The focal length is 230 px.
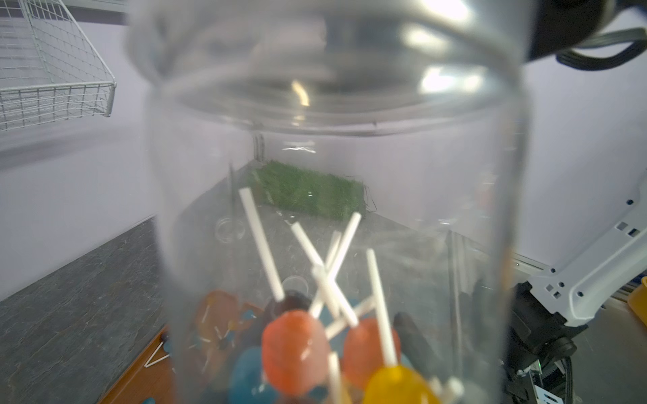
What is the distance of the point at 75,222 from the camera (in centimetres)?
42.5

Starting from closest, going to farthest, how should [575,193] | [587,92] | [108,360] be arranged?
[108,360] < [587,92] < [575,193]

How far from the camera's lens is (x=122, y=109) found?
0.446m

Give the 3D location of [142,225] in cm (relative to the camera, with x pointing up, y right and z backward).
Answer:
(-5.5, -41.4, -50.9)

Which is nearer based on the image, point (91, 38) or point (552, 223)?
point (91, 38)

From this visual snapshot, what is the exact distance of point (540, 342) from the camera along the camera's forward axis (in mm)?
306

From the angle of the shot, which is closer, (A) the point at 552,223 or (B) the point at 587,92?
(B) the point at 587,92

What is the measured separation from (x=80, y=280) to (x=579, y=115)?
100.0 centimetres

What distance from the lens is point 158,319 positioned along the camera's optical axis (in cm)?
36.3

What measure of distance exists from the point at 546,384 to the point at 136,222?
2.784ft

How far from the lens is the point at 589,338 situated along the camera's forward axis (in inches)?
17.86

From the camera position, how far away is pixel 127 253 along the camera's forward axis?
1.470 ft

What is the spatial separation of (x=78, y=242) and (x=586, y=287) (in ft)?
2.647

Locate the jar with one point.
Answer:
(333, 139)

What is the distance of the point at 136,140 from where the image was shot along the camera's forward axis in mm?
482

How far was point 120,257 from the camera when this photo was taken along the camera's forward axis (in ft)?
1.439

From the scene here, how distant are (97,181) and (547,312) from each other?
772 millimetres

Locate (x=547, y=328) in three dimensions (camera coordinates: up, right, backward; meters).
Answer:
(-0.160, 0.292, -0.300)
